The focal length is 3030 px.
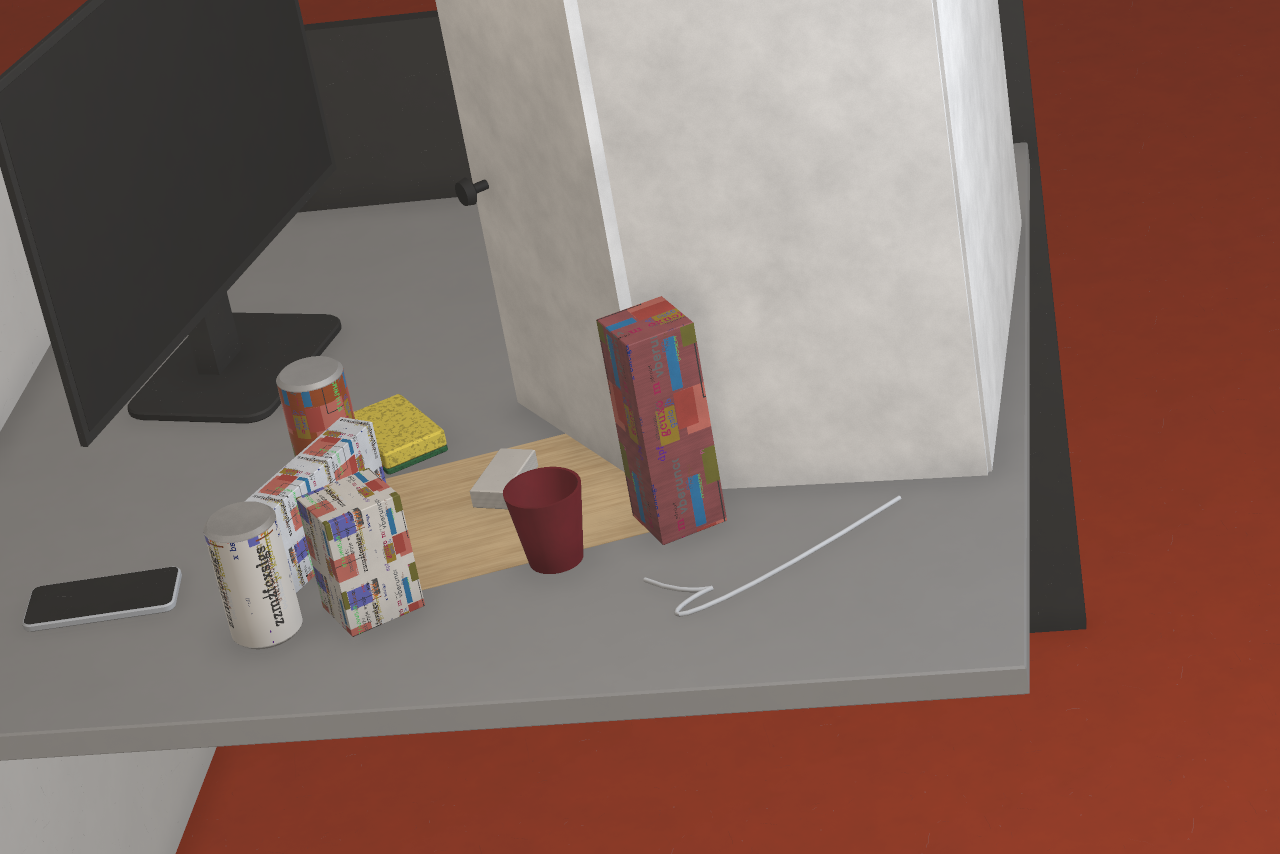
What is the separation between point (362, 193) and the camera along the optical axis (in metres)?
3.539

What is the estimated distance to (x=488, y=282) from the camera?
3321mm

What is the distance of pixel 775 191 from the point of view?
8.824ft

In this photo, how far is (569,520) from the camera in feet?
9.014

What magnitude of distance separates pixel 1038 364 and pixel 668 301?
2.975 ft

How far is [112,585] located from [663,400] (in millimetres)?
567

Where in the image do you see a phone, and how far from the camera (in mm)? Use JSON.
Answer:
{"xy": [102, 599], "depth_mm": 2848}

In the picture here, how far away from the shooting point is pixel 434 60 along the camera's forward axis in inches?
135.54

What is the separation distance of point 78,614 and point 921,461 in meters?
0.799

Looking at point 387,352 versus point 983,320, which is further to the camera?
point 387,352

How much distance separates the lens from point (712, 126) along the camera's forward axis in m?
2.667

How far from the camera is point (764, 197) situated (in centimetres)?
269.4

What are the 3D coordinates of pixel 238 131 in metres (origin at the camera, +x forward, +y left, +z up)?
(3.211, 0.426, 0.313)

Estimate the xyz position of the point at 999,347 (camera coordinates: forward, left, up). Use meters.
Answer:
(2.938, -0.349, 0.077)

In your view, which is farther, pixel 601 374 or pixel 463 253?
pixel 463 253

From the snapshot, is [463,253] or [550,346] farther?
[463,253]

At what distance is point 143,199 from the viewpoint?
3030 mm

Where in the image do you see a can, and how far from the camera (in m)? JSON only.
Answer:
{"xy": [253, 574], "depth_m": 2.701}

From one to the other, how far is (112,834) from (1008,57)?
4.370ft
